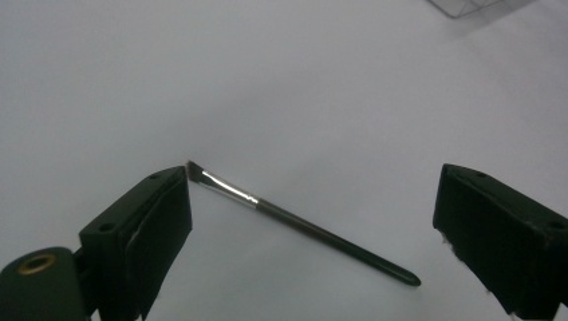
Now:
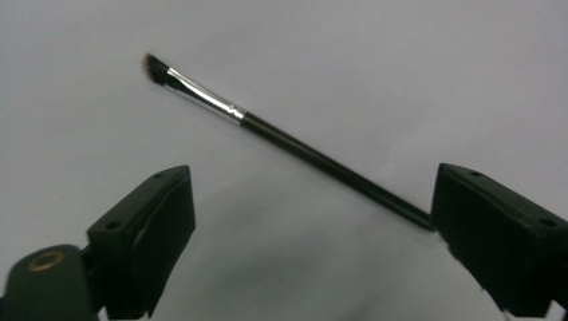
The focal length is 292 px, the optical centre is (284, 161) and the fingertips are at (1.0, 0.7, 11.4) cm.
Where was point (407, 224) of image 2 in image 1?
[395, 281]
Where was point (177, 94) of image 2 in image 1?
[208, 188]
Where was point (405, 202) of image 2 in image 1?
[391, 264]
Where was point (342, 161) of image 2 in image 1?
[337, 233]
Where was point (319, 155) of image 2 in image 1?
[318, 229]
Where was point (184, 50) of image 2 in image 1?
[213, 154]
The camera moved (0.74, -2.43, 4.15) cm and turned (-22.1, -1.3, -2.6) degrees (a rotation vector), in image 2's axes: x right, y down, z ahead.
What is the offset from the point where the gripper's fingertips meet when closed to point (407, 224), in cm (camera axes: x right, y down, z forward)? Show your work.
Same point in image 1: (395, 281)
Lens distortion: small
Without the rotation = (395, 281) rotated by (22.1, 1.3, 2.6) degrees = (391, 167)
Parallax in y = 167 − 224 = -57 px
Pixels from centre = 167 − 161 = 6 px
Depth = (focal length × move down − pixels from centre × move ahead) ÷ parallax = (292 × (-2.43) − 6 × 4.15) ÷ (-57) = (-709.56 − 24.9) ÷ (-57) = -734.46 ÷ (-57) = 12.9 cm
Right of the camera = (x − centre x) × depth ÷ focal length = (407 − 284) × 12.9 ÷ 292 = 5.4 cm
Down from the camera = (y − centre y) × depth ÷ focal length = (224 − 161) × 12.9 ÷ 292 = 2.8 cm
Offset = (right, down, depth) − fingertips = (5.4, 2.8, 12.9) − (1.0, 0.7, 11.4) = (4.4, 2.1, 1.5) cm
Would closing now pinch that exact spot? no
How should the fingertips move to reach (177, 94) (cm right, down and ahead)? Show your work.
Same point in image 1: (208, 188)
Lens distortion: small
Without the rotation = (208, 188) rotated by (22.1, 1.3, 2.6) degrees = (214, 69)
Parallax in x = 214 − 177 = 37 px
Pixels from centre = 214 − 284 = -70 px
Depth = (focal length × move right − pixels from centre × move ahead) ÷ parallax = (292 × 0.74 − (-70) × 4.15) ÷ 37 = (216.08 − (-290.5)) ÷ 37 = 506.58 ÷ 37 = 13.7 cm
Right of the camera = (x − centre x) × depth ÷ focal length = (177 − 284) × 13.7 ÷ 292 = -5.0 cm
Down from the camera = (y − centre y) × depth ÷ focal length = (94 − 161) × 13.7 ÷ 292 = -3.1 cm
Offset = (right, down, depth) − fingertips = (-5.0, -3.1, 13.7) − (1.0, 0.7, 11.4) = (-6.0, -3.8, 2.3) cm
Would closing now pinch that exact spot? no
